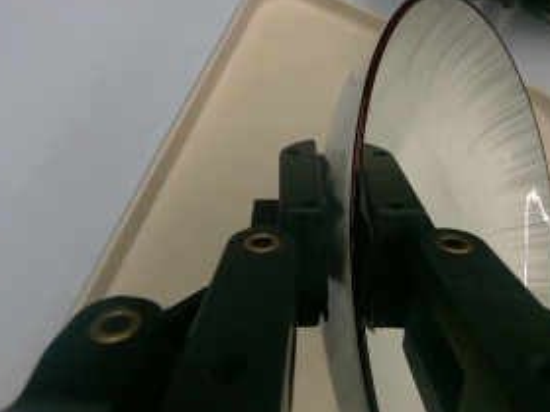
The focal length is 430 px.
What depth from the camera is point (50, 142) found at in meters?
0.264

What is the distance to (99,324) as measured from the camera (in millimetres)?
63

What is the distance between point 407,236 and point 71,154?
0.777ft

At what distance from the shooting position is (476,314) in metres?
0.059

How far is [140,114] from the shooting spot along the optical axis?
0.278 metres

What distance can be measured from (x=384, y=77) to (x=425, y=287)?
106 mm

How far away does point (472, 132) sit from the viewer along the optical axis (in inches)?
7.25

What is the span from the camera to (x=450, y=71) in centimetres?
17.2

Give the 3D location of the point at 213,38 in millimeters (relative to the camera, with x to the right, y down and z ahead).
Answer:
(-43, -119, 303)

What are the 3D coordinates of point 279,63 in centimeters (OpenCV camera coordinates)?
(0.4, -10.2, 30.2)

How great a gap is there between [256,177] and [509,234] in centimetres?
15.0

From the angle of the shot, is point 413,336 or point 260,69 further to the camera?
point 260,69

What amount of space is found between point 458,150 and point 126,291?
0.188m

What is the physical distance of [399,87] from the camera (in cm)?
16.4

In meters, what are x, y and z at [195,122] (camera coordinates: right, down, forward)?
(-0.051, -0.054, 0.278)

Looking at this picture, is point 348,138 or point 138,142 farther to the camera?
point 138,142

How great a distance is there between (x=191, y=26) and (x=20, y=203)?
160 mm

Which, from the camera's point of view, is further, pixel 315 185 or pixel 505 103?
pixel 505 103

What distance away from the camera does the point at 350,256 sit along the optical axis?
88 mm

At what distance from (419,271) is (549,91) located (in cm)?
34.6

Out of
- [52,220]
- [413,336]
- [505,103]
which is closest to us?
[413,336]

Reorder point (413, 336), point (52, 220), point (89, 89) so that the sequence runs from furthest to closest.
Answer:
point (89, 89) → point (52, 220) → point (413, 336)

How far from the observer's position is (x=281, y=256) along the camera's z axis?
0.248 ft
